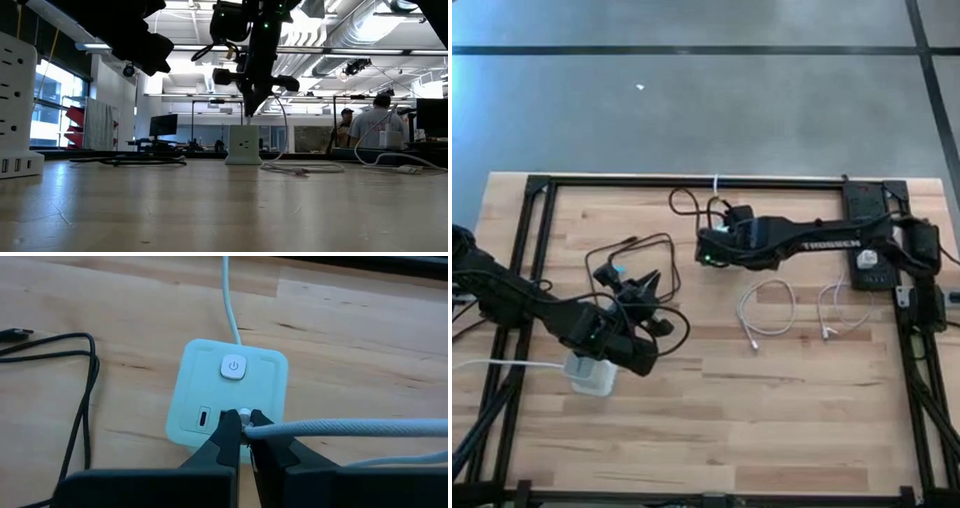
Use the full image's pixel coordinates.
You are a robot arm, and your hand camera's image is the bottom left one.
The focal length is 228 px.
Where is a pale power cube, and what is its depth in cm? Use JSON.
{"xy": [203, 367], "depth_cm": 13.9}
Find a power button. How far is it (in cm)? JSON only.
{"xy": [233, 367], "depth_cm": 13.7}
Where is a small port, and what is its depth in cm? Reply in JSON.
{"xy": [202, 418], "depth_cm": 13.2}
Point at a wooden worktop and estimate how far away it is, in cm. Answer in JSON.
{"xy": [364, 333], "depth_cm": 23.5}
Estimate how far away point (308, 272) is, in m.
0.26
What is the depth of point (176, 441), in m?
0.13
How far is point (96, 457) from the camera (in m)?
0.21
